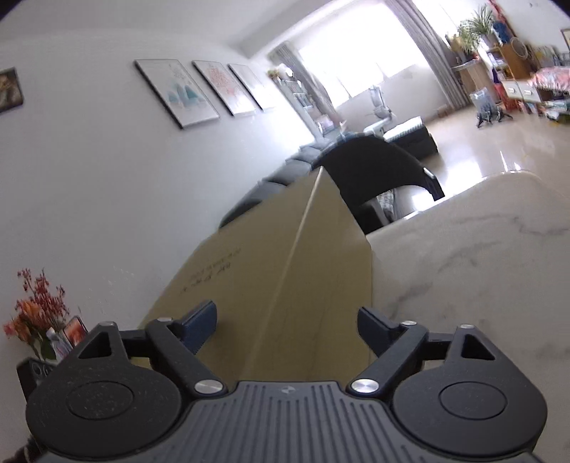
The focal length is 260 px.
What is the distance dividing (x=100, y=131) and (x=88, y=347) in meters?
1.416

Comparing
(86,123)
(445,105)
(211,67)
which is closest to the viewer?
(86,123)

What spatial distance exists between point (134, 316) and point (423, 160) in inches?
114.47

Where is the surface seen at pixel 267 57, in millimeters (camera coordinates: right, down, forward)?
(-326, -3066, 3551)

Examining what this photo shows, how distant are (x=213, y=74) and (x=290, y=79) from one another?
6.345 ft

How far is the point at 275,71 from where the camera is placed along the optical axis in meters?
3.260

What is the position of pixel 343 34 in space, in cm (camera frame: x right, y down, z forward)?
(90.3, -340.3, 322.2)

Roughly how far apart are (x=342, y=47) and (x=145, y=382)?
472.8 centimetres

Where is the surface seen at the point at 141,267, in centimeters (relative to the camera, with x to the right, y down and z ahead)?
(-60.7, 9.2, 100.0)

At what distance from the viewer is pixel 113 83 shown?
1.129 m

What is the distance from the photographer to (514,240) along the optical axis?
0.199m

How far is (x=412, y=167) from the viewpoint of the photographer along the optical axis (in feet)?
2.604

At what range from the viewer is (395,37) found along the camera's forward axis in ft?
9.881

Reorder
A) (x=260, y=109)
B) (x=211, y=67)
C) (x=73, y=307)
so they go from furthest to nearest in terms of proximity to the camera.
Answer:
(x=260, y=109) > (x=211, y=67) > (x=73, y=307)

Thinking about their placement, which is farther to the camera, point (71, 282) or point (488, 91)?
point (488, 91)

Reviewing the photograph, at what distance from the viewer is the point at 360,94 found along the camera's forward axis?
3751 mm

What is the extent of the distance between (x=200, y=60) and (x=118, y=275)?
84.27 inches

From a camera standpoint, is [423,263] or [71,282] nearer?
[423,263]

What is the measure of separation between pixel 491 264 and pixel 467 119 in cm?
369.1

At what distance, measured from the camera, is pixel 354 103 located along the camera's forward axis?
3870mm

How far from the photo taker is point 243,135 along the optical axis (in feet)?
6.784

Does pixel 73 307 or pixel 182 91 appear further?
pixel 182 91

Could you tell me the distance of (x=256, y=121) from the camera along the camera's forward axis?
2.347 m
